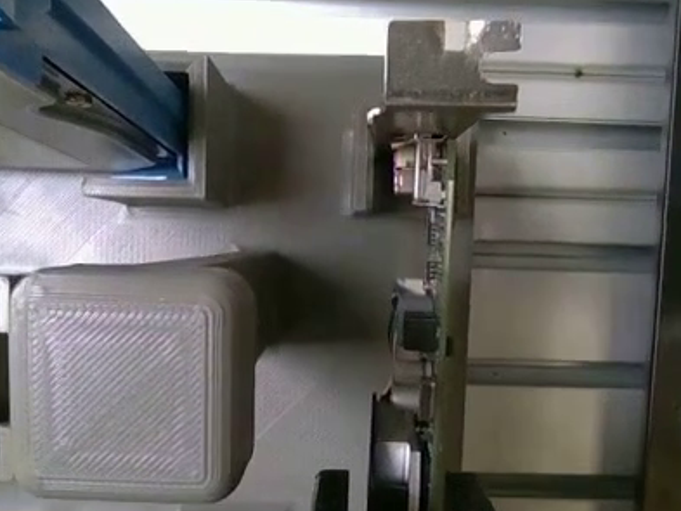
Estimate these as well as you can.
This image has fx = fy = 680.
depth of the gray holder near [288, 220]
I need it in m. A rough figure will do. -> 0.22 meters from the camera.
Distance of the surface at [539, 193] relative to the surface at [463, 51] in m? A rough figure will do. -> Roughly 0.14 meters.
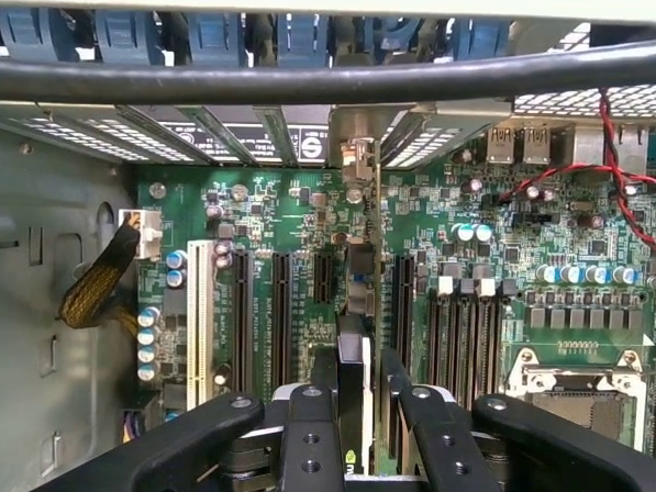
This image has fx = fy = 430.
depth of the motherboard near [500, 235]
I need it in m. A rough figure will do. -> 0.22 meters from the camera.
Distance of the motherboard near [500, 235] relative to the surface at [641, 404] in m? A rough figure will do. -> Roughly 0.12 meters.
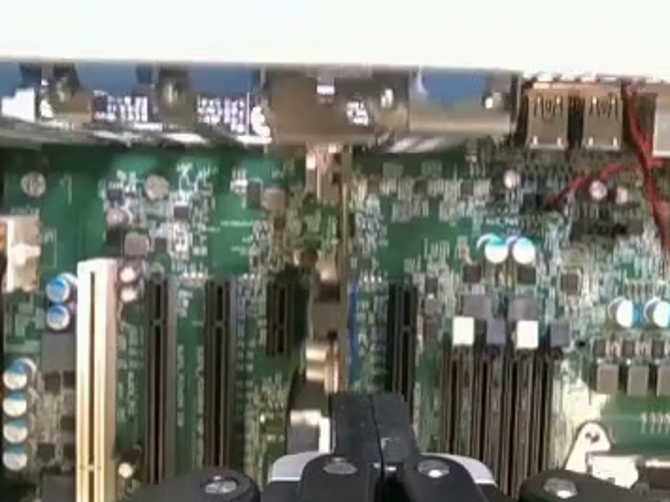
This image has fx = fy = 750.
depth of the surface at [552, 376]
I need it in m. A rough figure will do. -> 0.25 meters from the camera.
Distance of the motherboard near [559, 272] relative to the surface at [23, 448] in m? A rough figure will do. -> Roughly 0.19 meters.
